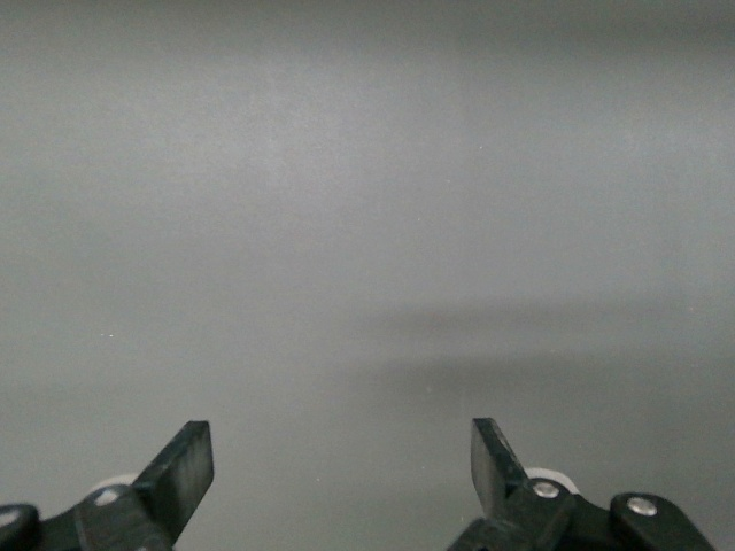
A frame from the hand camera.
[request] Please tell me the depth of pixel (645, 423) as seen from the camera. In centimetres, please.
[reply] about 55.3 cm
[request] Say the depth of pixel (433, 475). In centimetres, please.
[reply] about 56.4 cm
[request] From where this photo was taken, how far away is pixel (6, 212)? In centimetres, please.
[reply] about 50.9 cm
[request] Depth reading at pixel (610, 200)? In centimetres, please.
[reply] about 50.9 cm
